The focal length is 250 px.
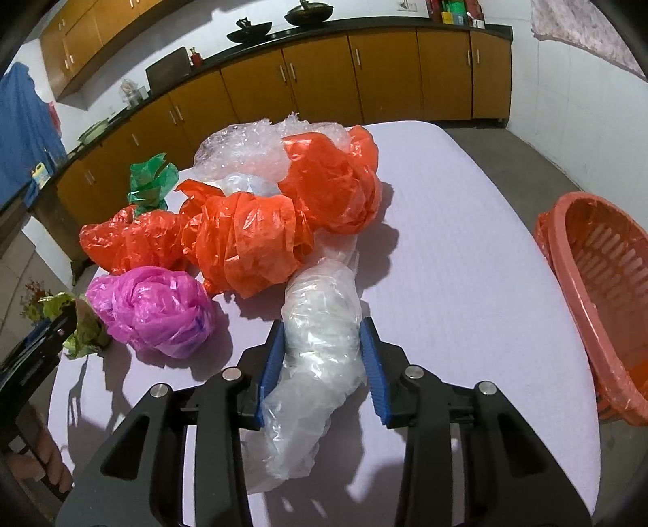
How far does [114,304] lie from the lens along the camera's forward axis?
0.408 ft

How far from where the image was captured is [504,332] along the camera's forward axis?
0.387ft

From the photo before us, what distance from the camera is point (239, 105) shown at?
4.024 feet

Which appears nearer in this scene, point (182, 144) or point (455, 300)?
point (455, 300)

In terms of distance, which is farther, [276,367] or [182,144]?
[182,144]

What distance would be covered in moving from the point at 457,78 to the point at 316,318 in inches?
69.84

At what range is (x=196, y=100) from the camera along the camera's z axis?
3.762 feet

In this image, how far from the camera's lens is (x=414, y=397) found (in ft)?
0.221

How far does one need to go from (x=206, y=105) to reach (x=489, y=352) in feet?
5.568

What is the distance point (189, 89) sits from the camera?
108.6 centimetres

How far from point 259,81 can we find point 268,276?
4.917 ft

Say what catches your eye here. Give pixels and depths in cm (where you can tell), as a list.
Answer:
- clear plastic bag (320, 337)
- orange plastic basket (600, 292)
- pink bag (154, 312): 11.6 cm

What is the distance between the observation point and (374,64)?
108.0 centimetres

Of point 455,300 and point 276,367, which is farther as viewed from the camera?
point 455,300

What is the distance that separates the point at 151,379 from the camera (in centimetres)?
14.4

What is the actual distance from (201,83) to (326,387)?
166.6cm

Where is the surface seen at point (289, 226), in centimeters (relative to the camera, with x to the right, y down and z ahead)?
(-1.7, -1.9, 12.4)

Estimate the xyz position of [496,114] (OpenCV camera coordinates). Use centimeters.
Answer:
(125.4, -108.6, 124.2)
